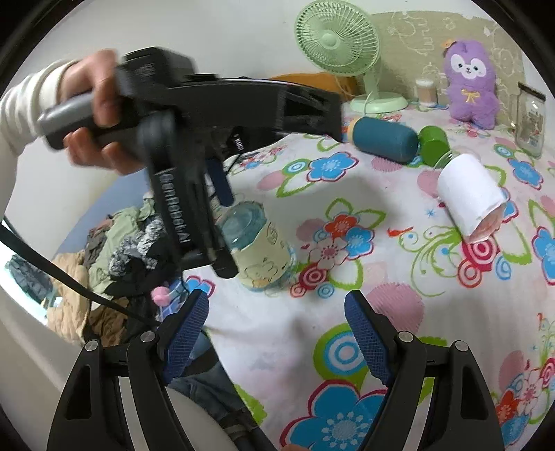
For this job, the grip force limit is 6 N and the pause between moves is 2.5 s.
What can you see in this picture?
A black gripper, a hand, a flowered tablecloth with several cylindrical items on it, a green fan, a purple plush toy, a glass jar and a heap of clothes.
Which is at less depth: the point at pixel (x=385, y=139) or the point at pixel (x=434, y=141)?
point at pixel (x=434, y=141)
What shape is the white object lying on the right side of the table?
Roughly cylindrical
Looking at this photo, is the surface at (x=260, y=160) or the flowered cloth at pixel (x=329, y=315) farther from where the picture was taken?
surface at (x=260, y=160)
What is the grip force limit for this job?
The grip force limit is 6 N.
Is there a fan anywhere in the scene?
Yes, there is a fan at the back of the table.
